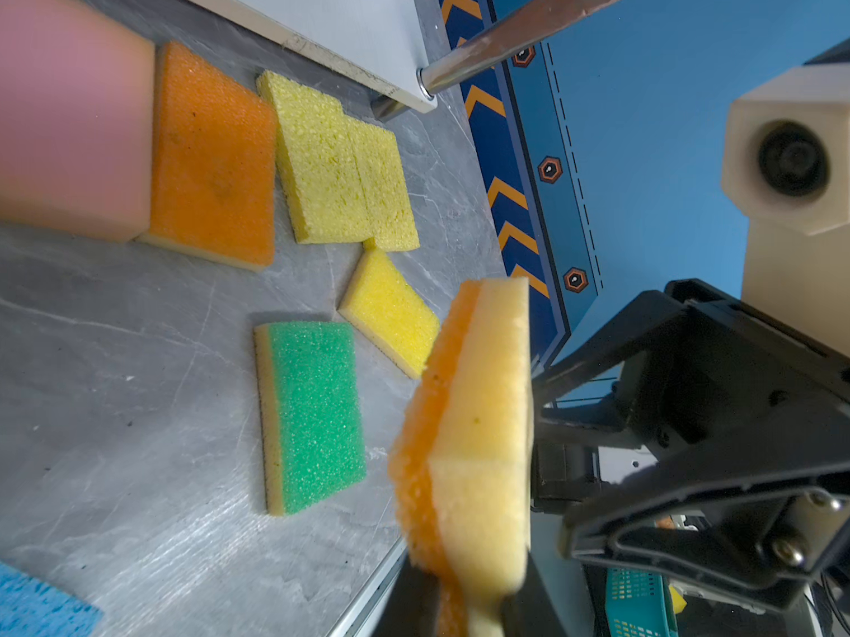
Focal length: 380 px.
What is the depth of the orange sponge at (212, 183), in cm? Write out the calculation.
Physical span ≈ 11.6 cm
Edge pixels: (204, 257), (224, 73)
Span in pixels = √((224 - 204)² + (257 - 73)²) = 185 px
Distance from the camera = focal length · physical span / span in pixels = 380 · 11.6 / 185 = 23.8 cm
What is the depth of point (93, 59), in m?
0.177
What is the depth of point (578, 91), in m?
0.648
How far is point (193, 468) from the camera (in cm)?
21.1
